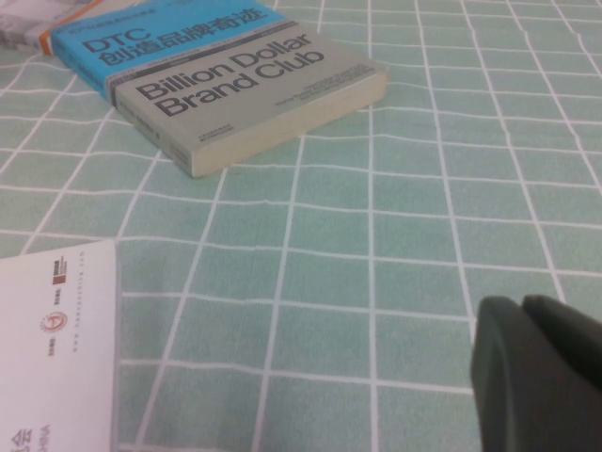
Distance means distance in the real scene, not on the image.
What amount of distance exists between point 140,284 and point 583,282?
22.3 cm

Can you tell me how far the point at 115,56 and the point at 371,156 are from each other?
0.212 m

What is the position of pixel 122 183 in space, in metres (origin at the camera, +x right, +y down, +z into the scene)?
(-0.105, -0.030, 0.352)

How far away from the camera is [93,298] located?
0.271m

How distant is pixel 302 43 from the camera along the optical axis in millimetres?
438

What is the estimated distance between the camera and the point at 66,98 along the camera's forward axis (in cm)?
42.9

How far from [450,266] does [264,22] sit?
27.5 centimetres

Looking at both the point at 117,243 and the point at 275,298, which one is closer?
the point at 275,298

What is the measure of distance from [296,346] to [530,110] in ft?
0.877

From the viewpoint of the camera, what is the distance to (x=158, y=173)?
0.358m

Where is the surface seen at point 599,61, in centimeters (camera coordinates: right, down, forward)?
(25.1, -14.0, 47.0)

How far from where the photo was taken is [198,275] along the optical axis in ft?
0.960

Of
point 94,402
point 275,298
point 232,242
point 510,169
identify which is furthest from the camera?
point 510,169

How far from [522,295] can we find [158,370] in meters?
0.177

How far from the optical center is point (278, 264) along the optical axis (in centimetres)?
29.8

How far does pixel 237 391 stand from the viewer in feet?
0.795

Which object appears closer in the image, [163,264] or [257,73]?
[163,264]

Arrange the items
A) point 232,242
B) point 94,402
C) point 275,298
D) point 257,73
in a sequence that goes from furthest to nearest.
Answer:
point 257,73 → point 232,242 → point 275,298 → point 94,402

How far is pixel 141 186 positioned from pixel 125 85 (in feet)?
0.317

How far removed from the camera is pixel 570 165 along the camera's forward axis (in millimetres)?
363

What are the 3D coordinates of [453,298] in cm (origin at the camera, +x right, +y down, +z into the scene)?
(7.9, 3.2, 28.0)

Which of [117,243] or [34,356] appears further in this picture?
[117,243]

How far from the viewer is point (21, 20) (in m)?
0.496
